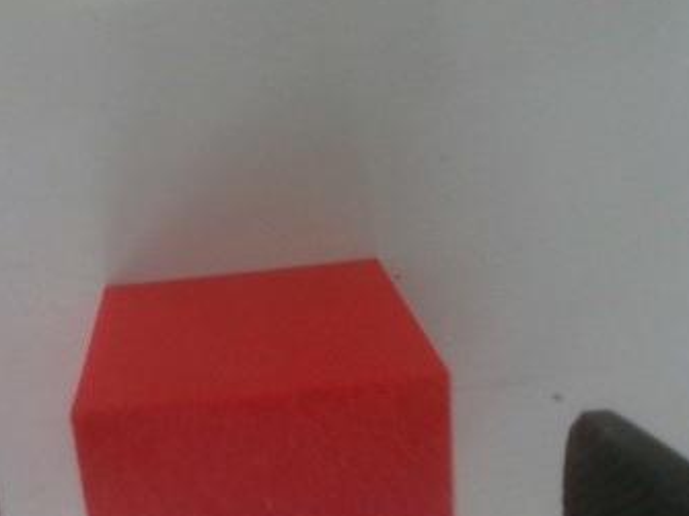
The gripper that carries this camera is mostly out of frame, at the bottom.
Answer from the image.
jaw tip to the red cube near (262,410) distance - 0.5 inches.
